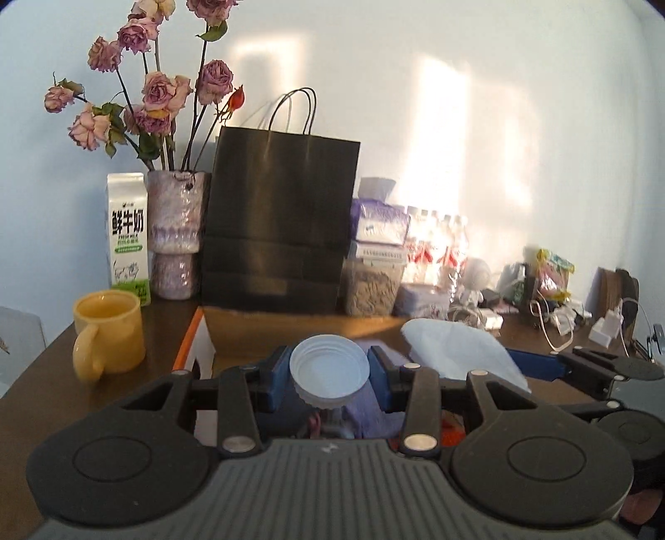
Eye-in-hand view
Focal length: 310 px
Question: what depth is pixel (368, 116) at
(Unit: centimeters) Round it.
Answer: 61

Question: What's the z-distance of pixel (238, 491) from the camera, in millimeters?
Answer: 44

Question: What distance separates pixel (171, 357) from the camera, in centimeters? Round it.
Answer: 37

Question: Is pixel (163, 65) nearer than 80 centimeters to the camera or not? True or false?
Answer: True

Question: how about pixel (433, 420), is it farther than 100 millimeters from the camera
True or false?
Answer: False

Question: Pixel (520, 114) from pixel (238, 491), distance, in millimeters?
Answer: 958

